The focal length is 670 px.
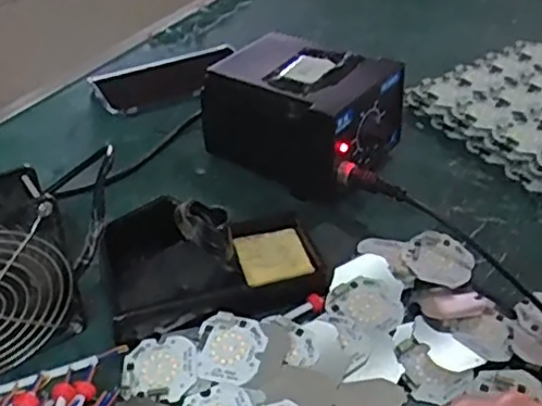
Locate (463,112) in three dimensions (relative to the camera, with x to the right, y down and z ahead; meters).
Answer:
(0.181, -0.085, 0.627)

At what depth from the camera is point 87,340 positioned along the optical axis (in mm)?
449

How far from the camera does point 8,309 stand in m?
0.40

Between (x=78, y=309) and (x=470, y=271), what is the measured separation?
283 mm

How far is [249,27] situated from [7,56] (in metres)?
1.47

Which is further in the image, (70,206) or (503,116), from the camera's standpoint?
(503,116)

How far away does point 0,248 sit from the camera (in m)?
0.38

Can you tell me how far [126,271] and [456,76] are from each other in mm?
397

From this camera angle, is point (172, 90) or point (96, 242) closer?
point (96, 242)

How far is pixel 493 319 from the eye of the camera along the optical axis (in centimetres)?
46.7

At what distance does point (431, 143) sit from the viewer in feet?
2.08

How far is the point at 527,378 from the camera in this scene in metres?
0.42

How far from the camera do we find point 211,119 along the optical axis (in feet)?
1.92

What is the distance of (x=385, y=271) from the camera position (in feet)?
1.59

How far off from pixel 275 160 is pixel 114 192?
5.47 inches

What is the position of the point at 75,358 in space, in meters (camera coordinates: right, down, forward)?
(-0.128, 0.102, 0.438)

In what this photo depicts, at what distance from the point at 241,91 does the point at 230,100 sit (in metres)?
0.02

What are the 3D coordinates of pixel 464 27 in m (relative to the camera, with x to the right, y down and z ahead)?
(0.255, -0.232, 0.879)

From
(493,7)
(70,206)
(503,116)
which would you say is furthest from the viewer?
(493,7)

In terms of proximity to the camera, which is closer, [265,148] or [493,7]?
[265,148]

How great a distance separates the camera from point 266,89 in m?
0.54

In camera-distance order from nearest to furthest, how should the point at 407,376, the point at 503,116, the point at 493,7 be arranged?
the point at 407,376
the point at 503,116
the point at 493,7

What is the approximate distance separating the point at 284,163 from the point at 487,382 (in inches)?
9.43
